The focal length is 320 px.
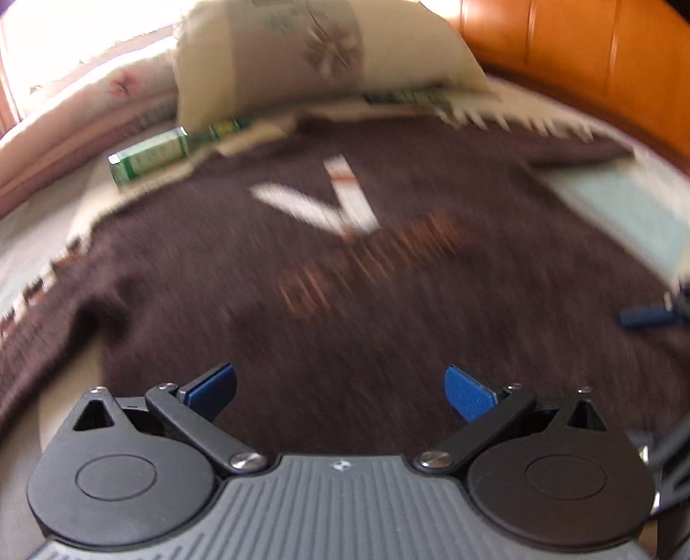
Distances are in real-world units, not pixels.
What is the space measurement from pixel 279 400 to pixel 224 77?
19.86 inches

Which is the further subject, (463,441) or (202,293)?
(202,293)

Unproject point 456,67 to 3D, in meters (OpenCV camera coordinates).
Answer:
(0.239, -0.464, 0.520)

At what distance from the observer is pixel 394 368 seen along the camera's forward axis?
16.4 cm

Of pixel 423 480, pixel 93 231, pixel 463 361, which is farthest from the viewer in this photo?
pixel 93 231

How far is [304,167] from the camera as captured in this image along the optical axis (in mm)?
325

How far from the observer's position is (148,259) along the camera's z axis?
24.0 centimetres

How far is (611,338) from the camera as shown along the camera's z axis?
0.160 m

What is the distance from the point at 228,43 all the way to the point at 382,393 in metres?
0.562

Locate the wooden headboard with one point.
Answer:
(582, 48)

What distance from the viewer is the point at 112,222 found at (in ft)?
0.926

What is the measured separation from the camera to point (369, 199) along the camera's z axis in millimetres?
270

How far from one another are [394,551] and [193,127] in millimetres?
567

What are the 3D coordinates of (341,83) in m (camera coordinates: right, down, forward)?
(-0.001, -0.370, 0.489)

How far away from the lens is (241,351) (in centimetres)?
17.7

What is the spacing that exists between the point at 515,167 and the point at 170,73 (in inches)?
26.54

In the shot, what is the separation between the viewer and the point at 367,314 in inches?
7.45

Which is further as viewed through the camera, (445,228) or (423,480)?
(445,228)

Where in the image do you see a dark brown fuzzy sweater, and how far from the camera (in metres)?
(346, 302), 0.197 metres
